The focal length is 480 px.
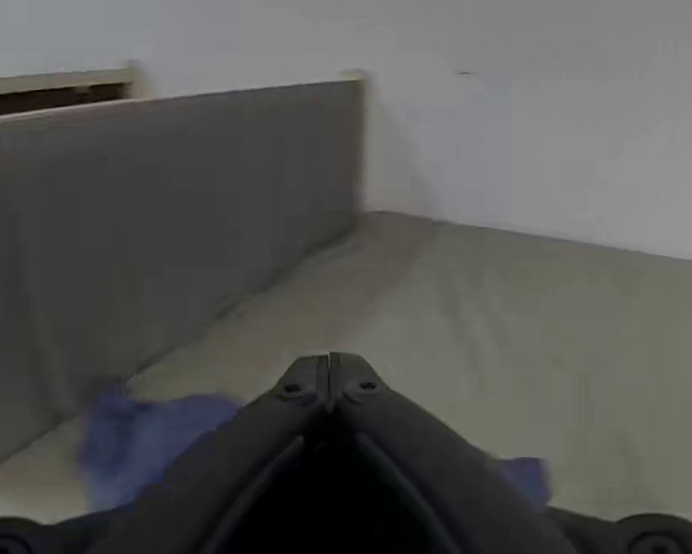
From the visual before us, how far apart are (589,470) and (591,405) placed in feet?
0.404

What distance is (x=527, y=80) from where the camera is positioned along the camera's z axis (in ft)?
3.414

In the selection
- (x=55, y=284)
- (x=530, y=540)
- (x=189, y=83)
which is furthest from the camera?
(x=189, y=83)

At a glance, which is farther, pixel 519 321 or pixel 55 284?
pixel 519 321

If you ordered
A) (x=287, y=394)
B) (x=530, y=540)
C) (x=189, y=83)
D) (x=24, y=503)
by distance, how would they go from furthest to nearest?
(x=189, y=83), (x=24, y=503), (x=287, y=394), (x=530, y=540)

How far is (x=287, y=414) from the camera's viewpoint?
0.305 feet

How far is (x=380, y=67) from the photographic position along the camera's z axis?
1.169 meters

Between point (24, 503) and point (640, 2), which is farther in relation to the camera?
point (640, 2)

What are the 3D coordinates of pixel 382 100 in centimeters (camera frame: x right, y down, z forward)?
(9.9, -46.3, 120.3)

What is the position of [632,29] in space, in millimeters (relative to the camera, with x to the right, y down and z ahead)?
(690, -536, 889)

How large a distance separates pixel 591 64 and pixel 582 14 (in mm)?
122

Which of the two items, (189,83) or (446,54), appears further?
(189,83)

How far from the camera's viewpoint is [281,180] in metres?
0.859

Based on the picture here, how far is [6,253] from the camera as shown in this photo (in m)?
0.420

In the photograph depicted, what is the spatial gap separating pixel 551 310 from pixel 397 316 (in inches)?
11.23

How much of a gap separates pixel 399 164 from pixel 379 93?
0.198 metres

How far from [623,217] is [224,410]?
1.027 m

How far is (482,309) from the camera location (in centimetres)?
83.6

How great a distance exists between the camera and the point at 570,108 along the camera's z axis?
1027 millimetres

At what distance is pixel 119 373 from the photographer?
1.944 ft

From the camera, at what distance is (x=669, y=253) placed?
1.060 m

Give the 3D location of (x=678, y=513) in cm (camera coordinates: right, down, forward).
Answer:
(35.2, 27.8, 41.0)

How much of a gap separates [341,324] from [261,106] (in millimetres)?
387
